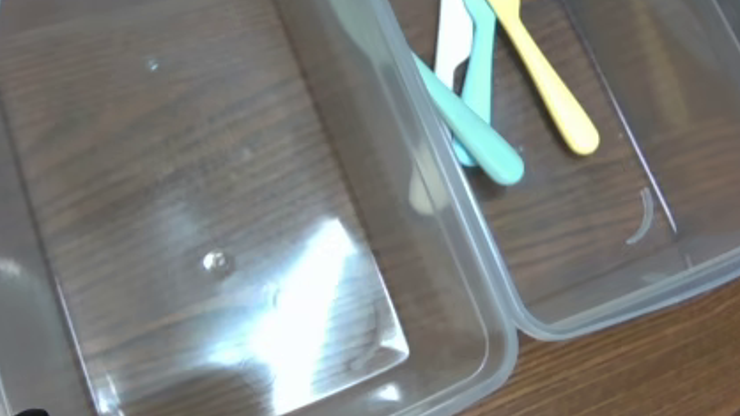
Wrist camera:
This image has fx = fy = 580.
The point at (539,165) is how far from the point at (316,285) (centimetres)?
15 centimetres
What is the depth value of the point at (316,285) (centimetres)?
30 centimetres
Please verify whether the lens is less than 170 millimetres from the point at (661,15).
No
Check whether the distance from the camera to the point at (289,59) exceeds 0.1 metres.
Yes
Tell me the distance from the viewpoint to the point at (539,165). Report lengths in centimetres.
35 centimetres
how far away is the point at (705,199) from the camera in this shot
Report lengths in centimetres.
34 centimetres
